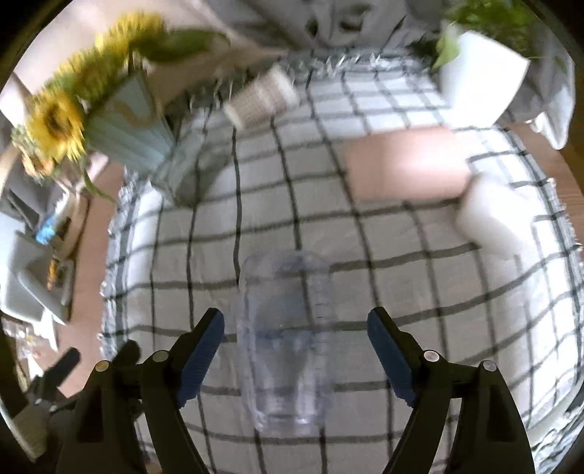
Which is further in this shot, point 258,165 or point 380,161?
point 258,165

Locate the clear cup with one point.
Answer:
(287, 339)

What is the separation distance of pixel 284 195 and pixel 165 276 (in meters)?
0.168

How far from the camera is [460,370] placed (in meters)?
0.060

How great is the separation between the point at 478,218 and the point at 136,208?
1.442 ft

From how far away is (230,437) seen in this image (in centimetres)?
15.8

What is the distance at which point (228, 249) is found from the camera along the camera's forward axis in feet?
0.746

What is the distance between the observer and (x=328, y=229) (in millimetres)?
213

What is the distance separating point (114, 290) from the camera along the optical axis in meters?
0.247

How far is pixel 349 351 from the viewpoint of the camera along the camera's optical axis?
0.562 feet

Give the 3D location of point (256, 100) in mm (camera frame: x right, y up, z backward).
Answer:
(-51, 201, -249)

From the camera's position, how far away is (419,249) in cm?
18.8

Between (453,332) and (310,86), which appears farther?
(310,86)

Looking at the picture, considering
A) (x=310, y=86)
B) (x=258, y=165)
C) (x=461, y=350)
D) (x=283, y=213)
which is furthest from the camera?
(x=310, y=86)

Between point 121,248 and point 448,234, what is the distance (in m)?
0.426

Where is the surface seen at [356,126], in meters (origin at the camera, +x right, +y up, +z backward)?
(0.081, 0.163, -0.256)

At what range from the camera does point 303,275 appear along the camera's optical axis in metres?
0.203

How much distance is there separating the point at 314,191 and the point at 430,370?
0.661ft
